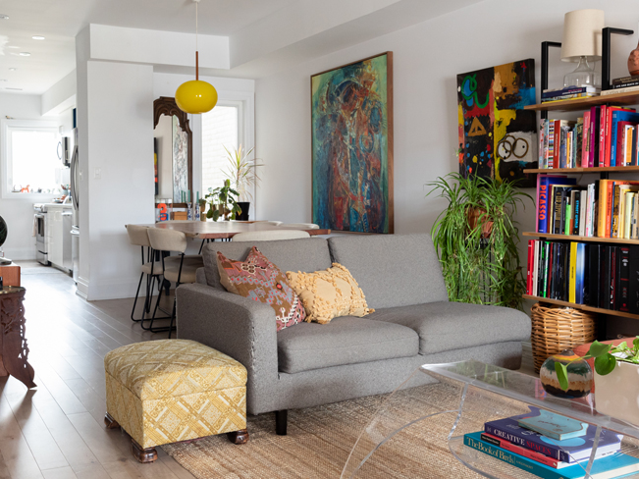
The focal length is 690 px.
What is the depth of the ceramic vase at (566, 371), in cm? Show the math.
Endpoints: (539, 373), (592, 373)
Physical size ≈ 16.3 cm
Apparent size = 592 − 539 = 53 px
Depth = focal length × physical size ÷ apparent size = 690 × 16.3 ÷ 53 = 212.2 cm
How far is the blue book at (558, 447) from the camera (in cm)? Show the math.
Endpoints: (484, 423), (619, 449)
Physical size ≈ 38.8 cm
Apparent size = √((619 − 484)² + (449 − 423)²) = 137 px
Depth = focal length × physical size ÷ apparent size = 690 × 38.8 ÷ 137 = 195.4 cm
